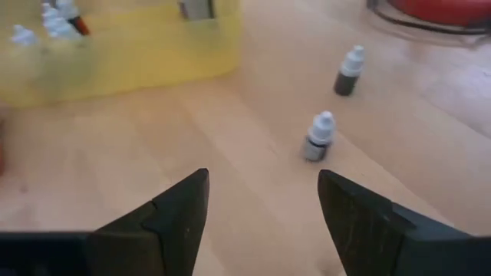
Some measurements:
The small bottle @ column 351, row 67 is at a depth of 21.5 cm.
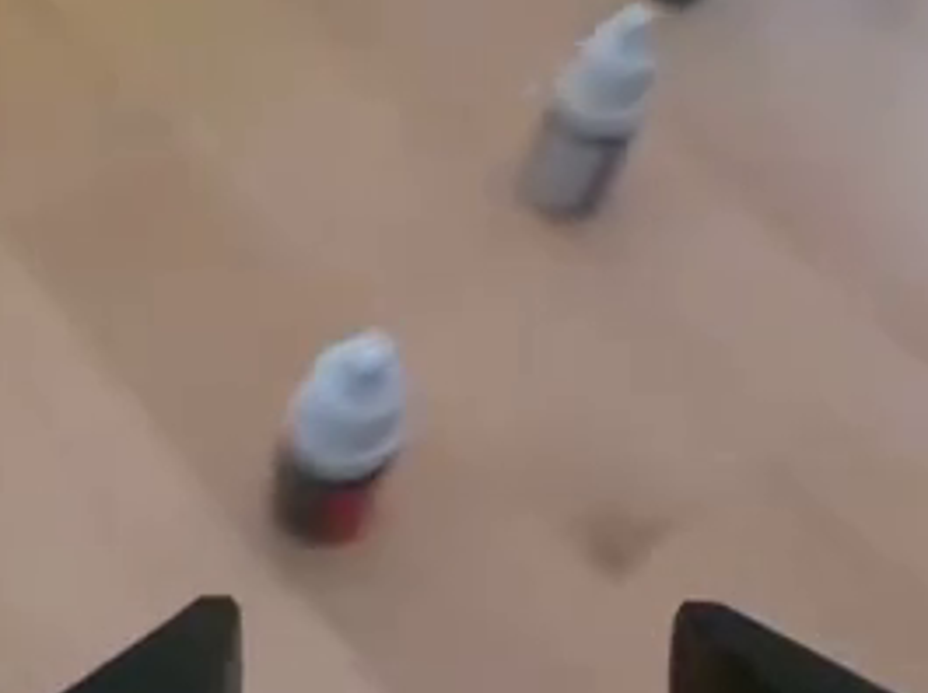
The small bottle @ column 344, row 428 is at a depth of 17.2 cm.
